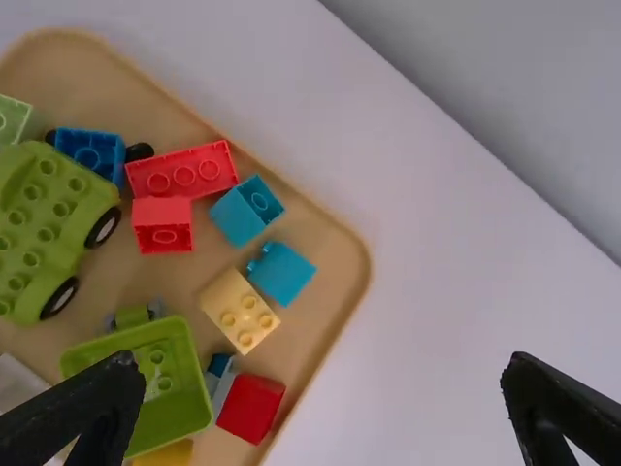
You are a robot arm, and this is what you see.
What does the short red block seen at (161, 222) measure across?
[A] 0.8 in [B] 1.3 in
B
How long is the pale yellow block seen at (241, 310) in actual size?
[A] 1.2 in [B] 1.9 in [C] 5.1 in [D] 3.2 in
B
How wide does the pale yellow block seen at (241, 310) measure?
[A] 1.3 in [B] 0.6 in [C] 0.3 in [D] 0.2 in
A
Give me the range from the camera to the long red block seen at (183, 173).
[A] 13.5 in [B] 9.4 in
B
